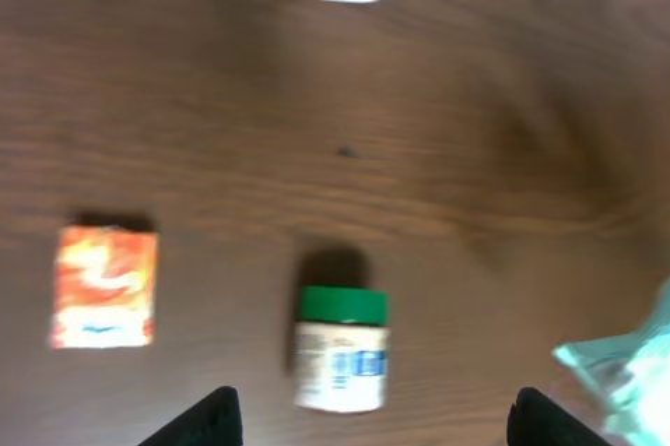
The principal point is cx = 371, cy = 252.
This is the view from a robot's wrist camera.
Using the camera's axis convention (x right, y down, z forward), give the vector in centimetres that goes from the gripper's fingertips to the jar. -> (-2.0, 3.2, 20.8)
